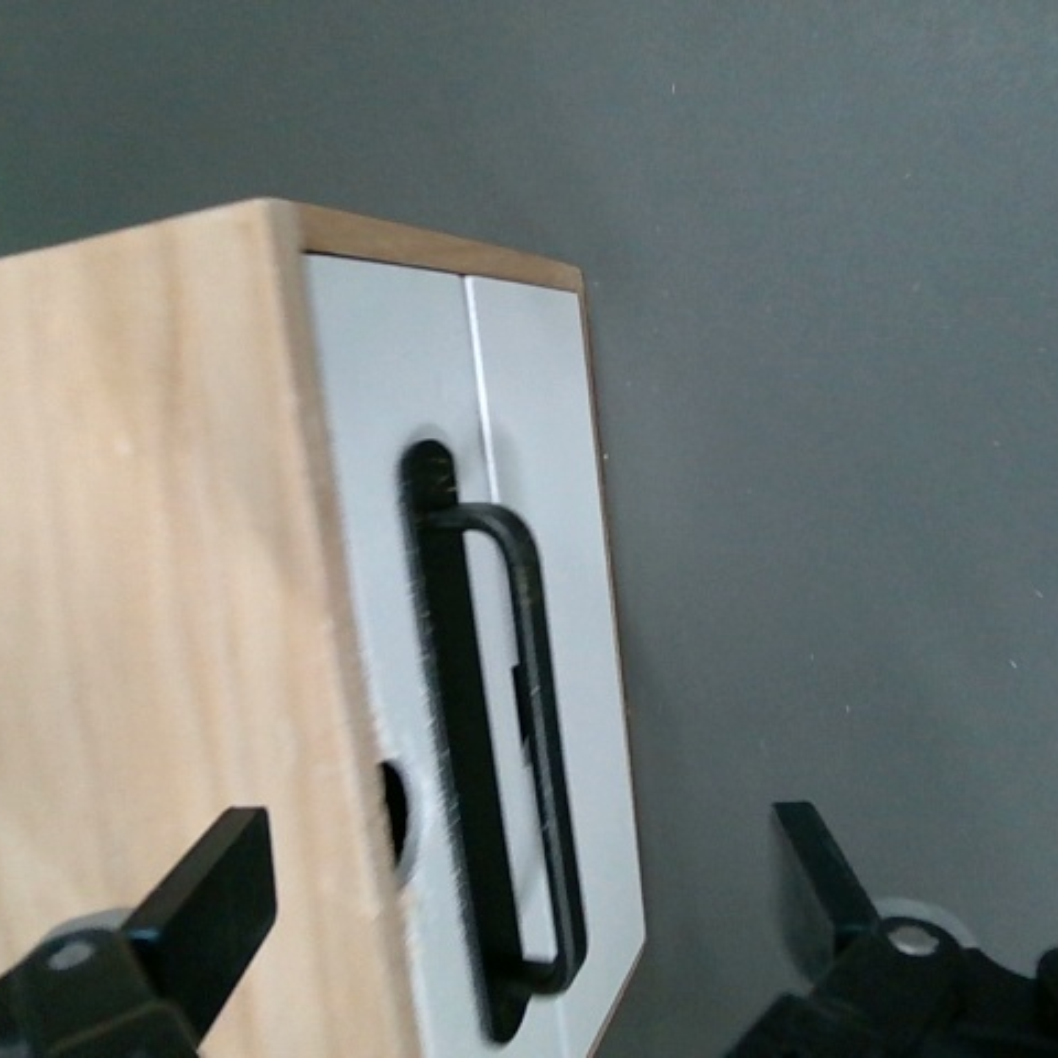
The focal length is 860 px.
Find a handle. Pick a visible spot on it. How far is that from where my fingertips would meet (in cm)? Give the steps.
Where the fingertips would meet: at (524, 861), depth: about 16.4 cm
Handle: at (441, 519), depth: about 25.8 cm
Forward = object depth - fingertip depth = 25.8 - 16.4 = 9.4 cm
Right of the fingertips: about -3.1 cm
Down from the fingertips: about -6.8 cm
Distance = sqrt(forward^2 + right^2 + down^2) = sqrt(9.4^2 + (-3.1)^2 + (-6.8)^2) = 12.0 cm
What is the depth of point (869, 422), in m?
0.36
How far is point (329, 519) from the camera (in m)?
0.22
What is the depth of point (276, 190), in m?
0.45
